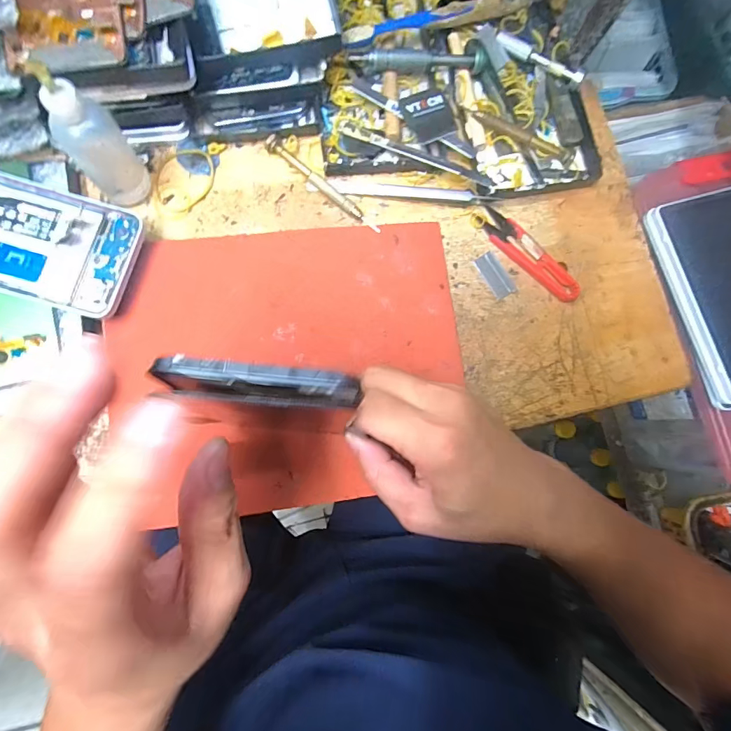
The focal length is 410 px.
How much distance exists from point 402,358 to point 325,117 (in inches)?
7.98

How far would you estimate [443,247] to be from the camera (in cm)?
33.3

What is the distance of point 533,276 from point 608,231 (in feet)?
0.268

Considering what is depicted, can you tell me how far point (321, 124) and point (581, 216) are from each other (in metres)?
0.228

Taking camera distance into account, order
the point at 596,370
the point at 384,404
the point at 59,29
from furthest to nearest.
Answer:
the point at 596,370, the point at 59,29, the point at 384,404

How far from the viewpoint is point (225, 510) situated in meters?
0.153

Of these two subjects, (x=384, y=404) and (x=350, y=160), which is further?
(x=350, y=160)

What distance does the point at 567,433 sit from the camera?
72.6 centimetres

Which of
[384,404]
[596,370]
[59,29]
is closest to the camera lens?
[384,404]

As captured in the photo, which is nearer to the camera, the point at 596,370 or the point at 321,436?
the point at 321,436

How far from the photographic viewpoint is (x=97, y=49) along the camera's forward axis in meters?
0.246

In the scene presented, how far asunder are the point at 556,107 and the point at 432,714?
46.0 centimetres

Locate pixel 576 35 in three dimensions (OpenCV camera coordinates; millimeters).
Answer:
(170, -265, 332)

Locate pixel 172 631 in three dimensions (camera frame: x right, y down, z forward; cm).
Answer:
(-6.7, 9.2, 14.3)

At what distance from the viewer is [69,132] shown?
9.74 inches

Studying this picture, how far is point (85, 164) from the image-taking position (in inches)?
10.49

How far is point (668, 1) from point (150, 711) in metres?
0.813

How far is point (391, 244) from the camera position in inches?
12.71

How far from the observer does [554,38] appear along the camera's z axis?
1.151ft

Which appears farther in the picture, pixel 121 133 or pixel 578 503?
pixel 121 133

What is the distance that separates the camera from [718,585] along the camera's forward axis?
25.7 cm

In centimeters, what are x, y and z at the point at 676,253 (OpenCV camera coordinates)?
(26.6, -9.6, 35.4)

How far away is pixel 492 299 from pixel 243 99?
0.248m
